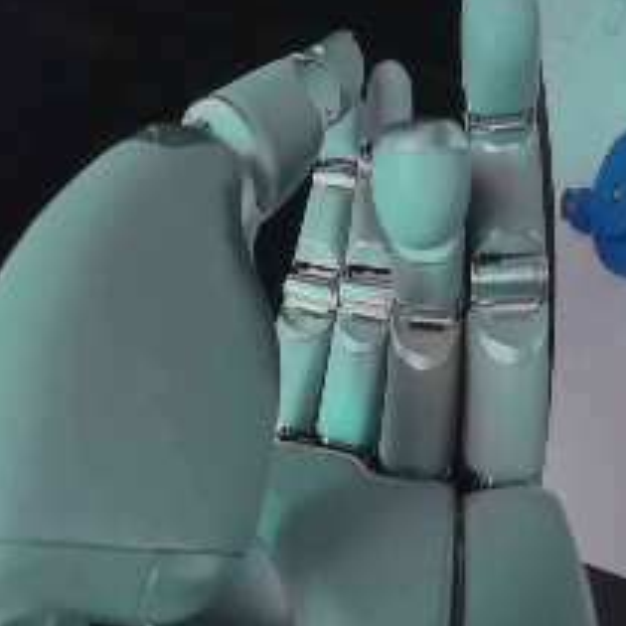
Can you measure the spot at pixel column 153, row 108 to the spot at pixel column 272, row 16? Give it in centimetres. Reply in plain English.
The distance is about 24.8 centimetres.

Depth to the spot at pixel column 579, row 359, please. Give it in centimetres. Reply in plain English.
Looks like 21.6 centimetres.

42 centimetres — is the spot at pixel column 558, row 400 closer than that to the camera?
Yes.

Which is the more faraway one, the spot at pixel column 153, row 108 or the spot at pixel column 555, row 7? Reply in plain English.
The spot at pixel column 153, row 108 is further.

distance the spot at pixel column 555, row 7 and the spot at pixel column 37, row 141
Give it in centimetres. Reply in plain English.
They're about 75.0 centimetres apart.

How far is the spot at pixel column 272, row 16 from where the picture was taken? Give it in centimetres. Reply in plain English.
It's roughly 60.8 centimetres from the lens.

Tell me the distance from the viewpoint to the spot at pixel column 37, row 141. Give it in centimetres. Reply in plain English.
The depth is 55.3 centimetres.

